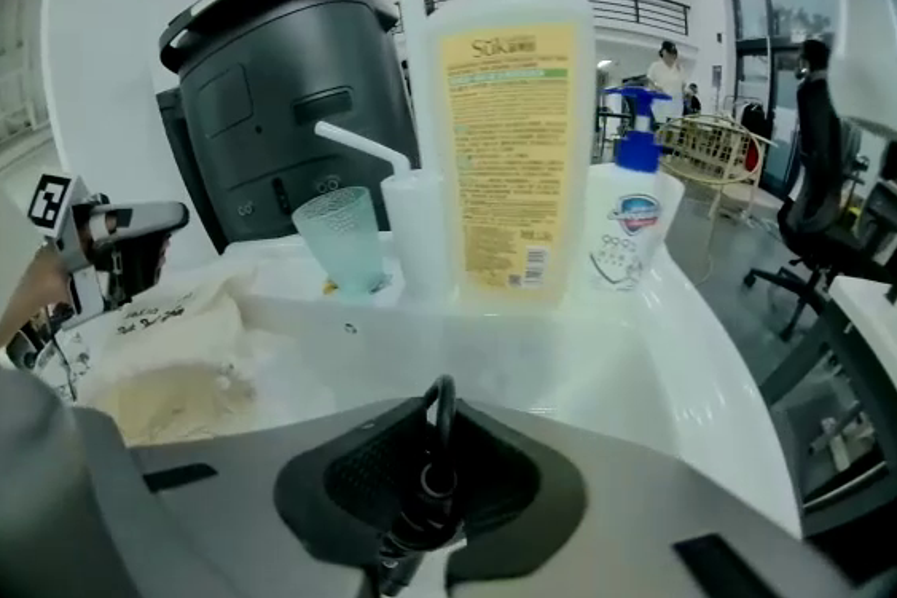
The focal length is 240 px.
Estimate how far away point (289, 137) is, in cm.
39.9
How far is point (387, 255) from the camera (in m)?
0.291
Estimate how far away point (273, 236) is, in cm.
51.7
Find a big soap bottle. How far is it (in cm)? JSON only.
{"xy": [507, 149], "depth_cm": 12.8}
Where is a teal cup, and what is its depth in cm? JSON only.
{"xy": [335, 238], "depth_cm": 21.2}
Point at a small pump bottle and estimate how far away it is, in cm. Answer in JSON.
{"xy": [630, 220], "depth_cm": 14.2}
